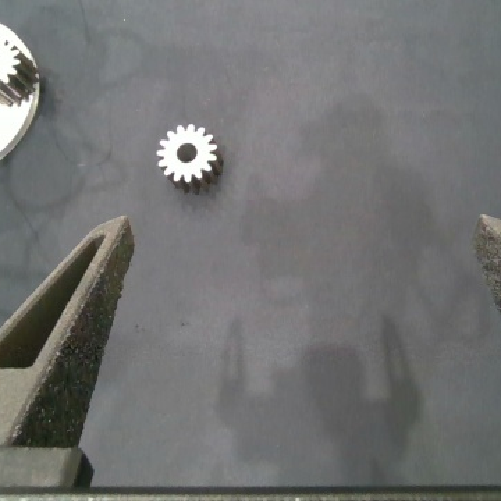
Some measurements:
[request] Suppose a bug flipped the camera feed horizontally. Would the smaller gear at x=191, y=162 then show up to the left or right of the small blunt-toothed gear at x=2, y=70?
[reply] Left.
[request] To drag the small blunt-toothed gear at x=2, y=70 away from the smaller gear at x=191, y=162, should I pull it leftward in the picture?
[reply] Yes.
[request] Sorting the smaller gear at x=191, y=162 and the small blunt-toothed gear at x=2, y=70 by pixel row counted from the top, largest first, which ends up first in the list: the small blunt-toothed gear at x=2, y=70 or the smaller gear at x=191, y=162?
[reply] The smaller gear.
